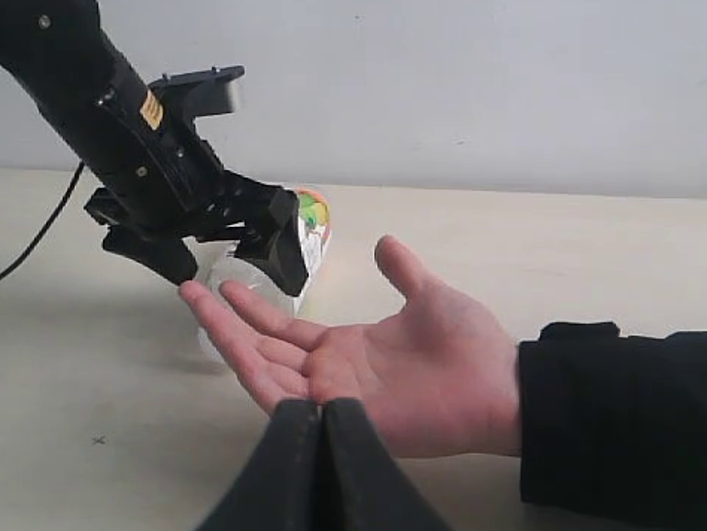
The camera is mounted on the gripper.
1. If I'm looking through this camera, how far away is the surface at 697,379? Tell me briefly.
I'd say 29.1 centimetres.
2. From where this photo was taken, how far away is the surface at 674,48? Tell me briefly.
About 60.8 centimetres.
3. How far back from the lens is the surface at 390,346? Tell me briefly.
Maybe 34.4 centimetres.
